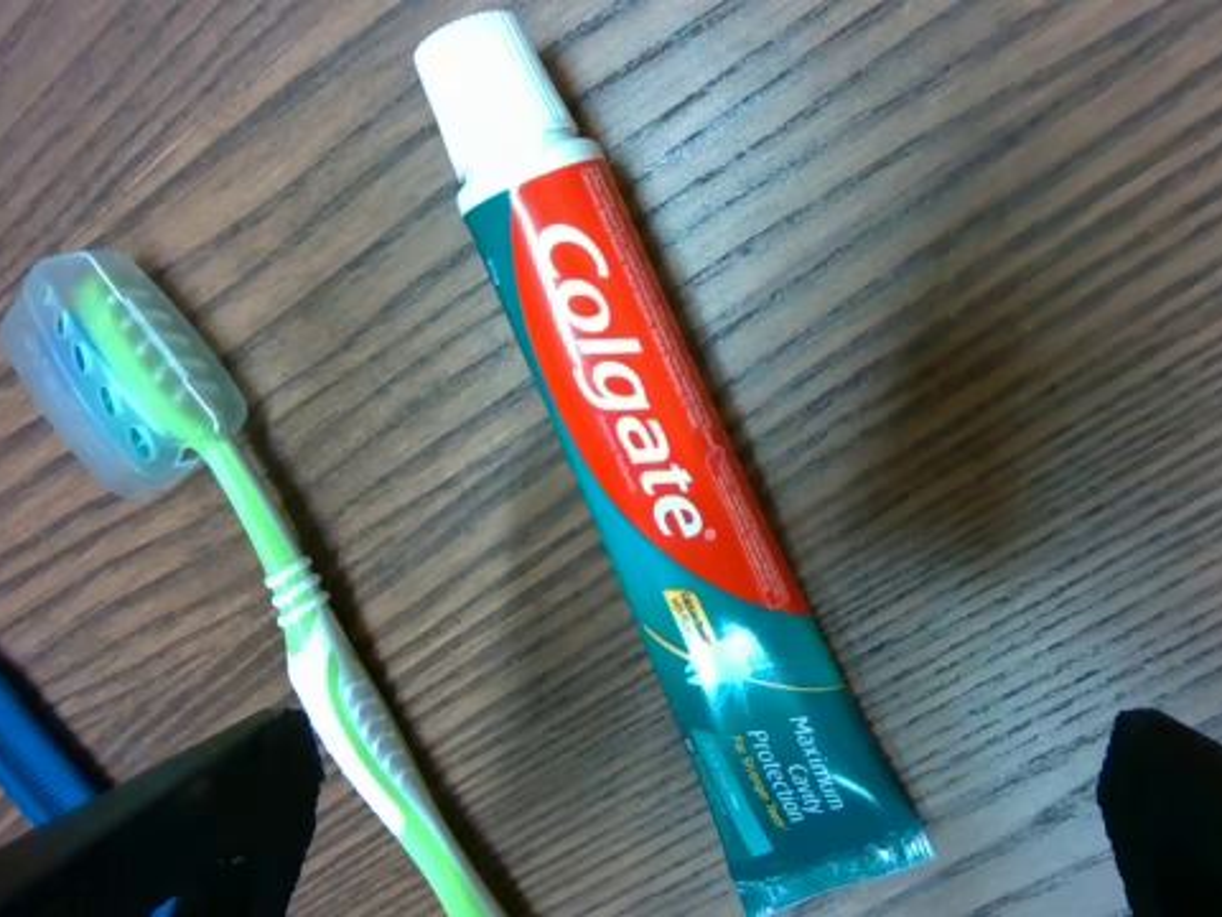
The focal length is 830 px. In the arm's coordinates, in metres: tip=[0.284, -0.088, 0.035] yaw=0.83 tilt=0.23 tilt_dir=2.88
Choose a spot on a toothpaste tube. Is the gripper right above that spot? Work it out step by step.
Toothpaste tube: at (821, 829)
Going straight down, the gripper lands at: (719, 644)
Error right in the image ≈ 0.016 m
Error up in the image ≈ -0.034 m
Image right, in the arm's axes = (cos(yaw), sin(yaw)) = (cos(0.83), sin(0.83)) = (0.675, 0.738)
Image up, in the arm's axes = (-sin(yaw), cos(yaw)) = (-0.738, 0.675)
Move = error right × image right + error up × image up = 0.016 × (0.675, 0.738) + (-0.034) × (-0.738, 0.675) = (0.036, -0.011) m
New position = tip + move = (0.284, -0.088) + (0.036, -0.011) = (0.320, -0.099) m
Distance to move = √(0.036² + (-0.011)²) = 0.038 m
Lined up (within 0.02 m)? 0.038 ≥ 0.02, so no
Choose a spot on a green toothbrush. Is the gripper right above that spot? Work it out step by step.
Green toothbrush: at (126, 378)
Going straight down, the gripper lands at: (719, 644)
Error right in the image ≈ -0.095 m
Error up in the image ≈ 0.038 m
Image right, in the arm's axes = (cos(yaw), sin(yaw)) = (cos(0.83), sin(0.83)) = (0.675, 0.738)
Image up, in the arm's axes = (-sin(yaw), cos(yaw)) = (-0.738, 0.675)
Move = error right × image right + error up × image up = -0.095 × (0.675, 0.738) + 0.038 × (-0.738, 0.675) = (-0.092, -0.044) m
New position = tip + move = (0.284, -0.088) + (-0.092, -0.044) = (0.192, -0.132) m
Distance to move = √((-0.092)² + (-0.044)²) = 0.102 m
Lined up (within 0.02 m)? 0.102 ≥ 0.02, so no
